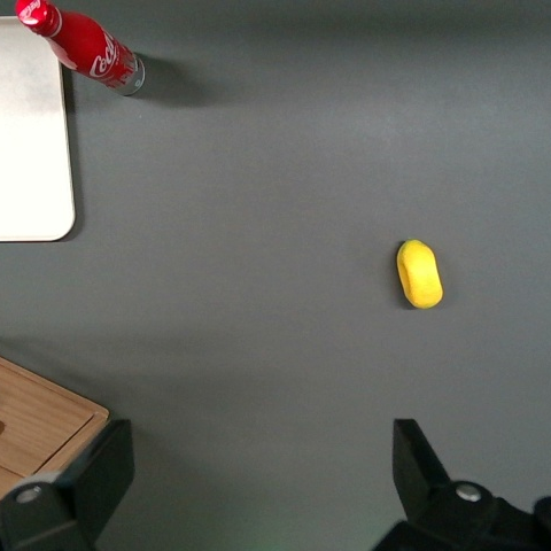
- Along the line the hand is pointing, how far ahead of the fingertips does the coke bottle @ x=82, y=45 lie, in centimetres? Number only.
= 28
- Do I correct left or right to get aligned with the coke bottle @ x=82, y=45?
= left
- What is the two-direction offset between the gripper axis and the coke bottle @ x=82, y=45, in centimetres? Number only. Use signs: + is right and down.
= [-18, -23]
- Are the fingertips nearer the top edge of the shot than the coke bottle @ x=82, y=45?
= no
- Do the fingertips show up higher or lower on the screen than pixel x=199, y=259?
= lower
